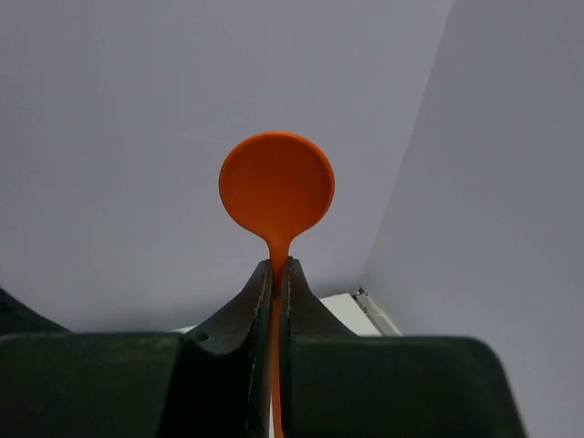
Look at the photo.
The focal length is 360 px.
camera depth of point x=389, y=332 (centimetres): 64.8
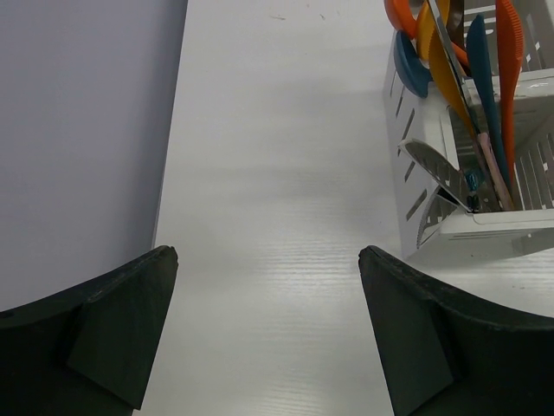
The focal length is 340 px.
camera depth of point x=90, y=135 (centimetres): 31.9
